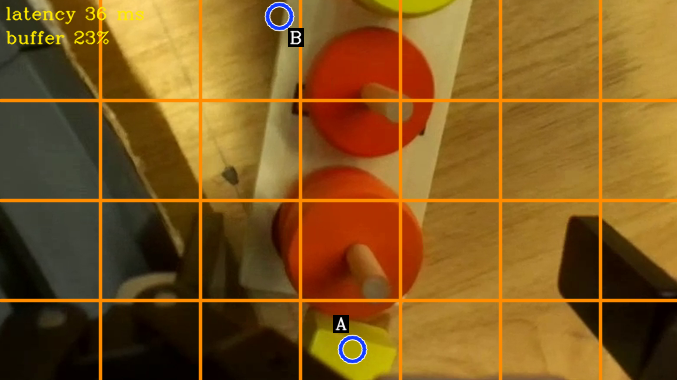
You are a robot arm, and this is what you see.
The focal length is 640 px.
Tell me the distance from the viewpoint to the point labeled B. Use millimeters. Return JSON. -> {"answer_mm": 191}
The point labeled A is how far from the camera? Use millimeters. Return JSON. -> {"answer_mm": 190}
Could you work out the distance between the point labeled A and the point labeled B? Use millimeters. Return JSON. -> {"answer_mm": 102}
